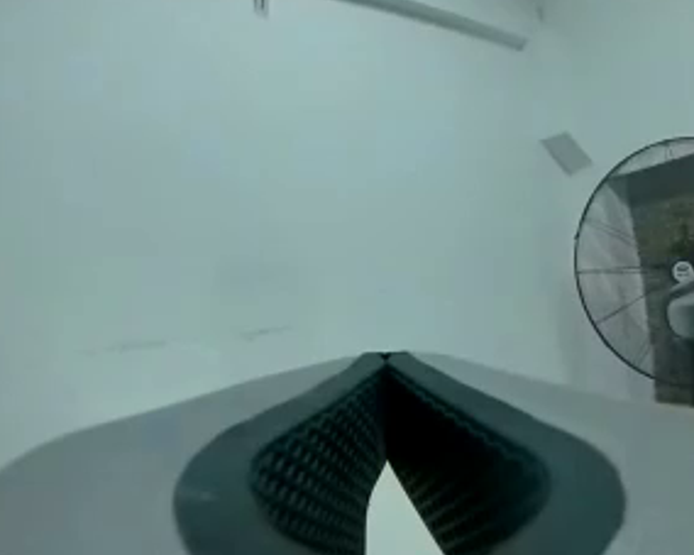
(1) Estimate the distance between the camera and point [692, 155]. Use centimetres. A rough figure will do.
Solution: 86
(2) How far is point [321, 336] from where the picture was taken? Use centimetres. A rough figure will do.
Solution: 103
(3) Less than 50 centimeters between the lens and point [238, 363]? Answer yes or no.
Solution: no
(4) From this vantage point, how far off is point [292, 55]? Use centimetres. A rough figure will do.
Solution: 99
